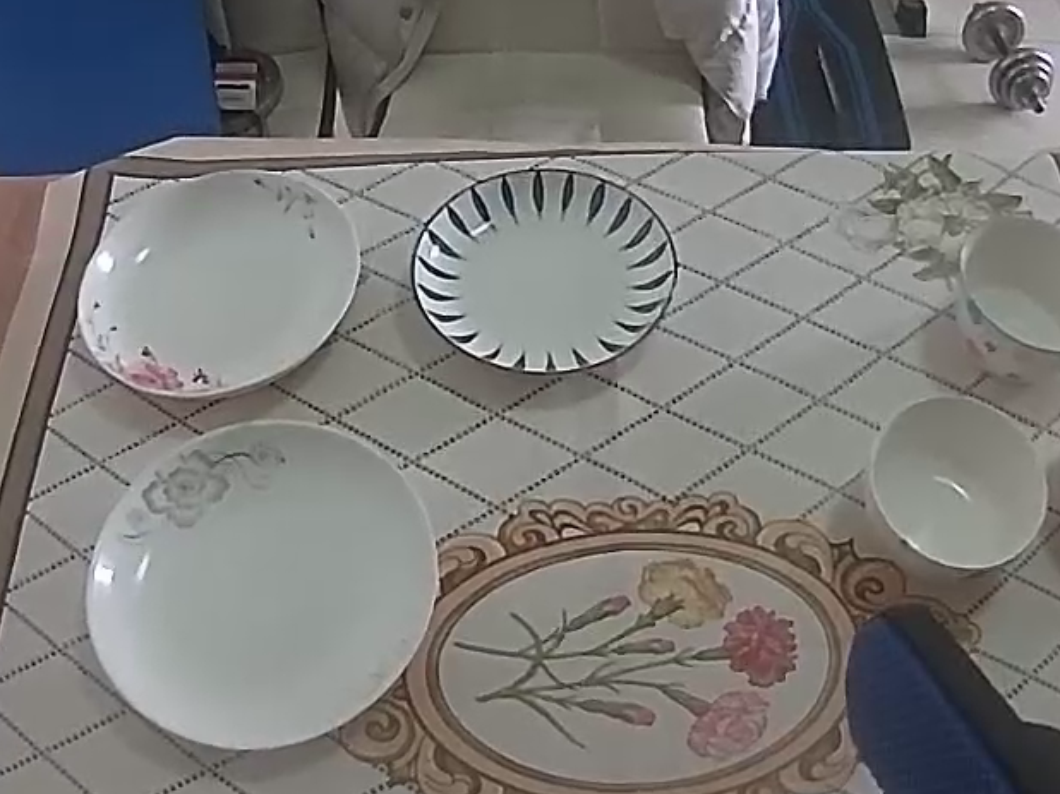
If both were moved onto an empty tray, which would take up less of its surface, the white bowl at [963, 498] or the big white plate at [266, 559]?
The white bowl
If the big white plate at [266, 559] were used as a stand-in for the size of the white bowl at [963, 498], would that underestimate or overestimate the size of the white bowl at [963, 498]?
Overestimate
Would cropping away the right half of this picture keep the white bowl at [963, 498] in view?
No
